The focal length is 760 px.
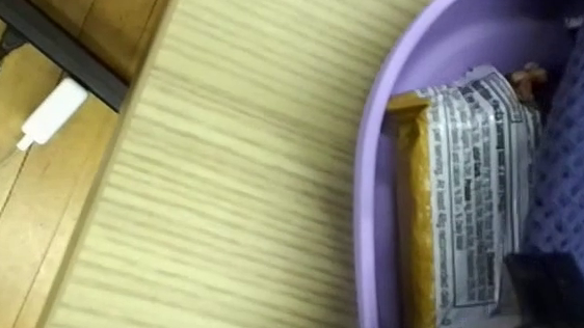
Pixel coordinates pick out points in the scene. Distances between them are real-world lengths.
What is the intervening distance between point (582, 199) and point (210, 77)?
0.103 m

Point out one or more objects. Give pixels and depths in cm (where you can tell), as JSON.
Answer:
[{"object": "packet", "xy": [475, 190], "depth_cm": 20.2}, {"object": "table", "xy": [251, 167], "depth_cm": 21.5}, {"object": "purple bowl", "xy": [458, 34]}]

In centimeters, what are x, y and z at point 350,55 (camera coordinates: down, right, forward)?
(-3.1, 1.7, 22.0)

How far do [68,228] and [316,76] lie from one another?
0.749 m

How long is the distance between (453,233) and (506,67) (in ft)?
0.200

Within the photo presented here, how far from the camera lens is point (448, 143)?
0.201m

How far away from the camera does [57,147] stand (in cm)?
90.2

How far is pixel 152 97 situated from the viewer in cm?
20.7

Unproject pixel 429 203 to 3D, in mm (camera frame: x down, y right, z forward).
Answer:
(11, 37, 203)

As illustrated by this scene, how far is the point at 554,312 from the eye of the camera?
0.417 ft

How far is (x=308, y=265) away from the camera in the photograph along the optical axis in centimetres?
22.1

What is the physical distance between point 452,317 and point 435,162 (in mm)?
43

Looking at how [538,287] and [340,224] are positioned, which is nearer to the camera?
[538,287]

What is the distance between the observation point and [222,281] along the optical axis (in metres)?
0.216

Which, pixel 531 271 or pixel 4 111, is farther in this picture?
pixel 4 111

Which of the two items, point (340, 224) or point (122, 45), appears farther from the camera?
point (122, 45)

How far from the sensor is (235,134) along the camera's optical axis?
0.213m

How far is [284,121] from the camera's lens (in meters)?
0.216
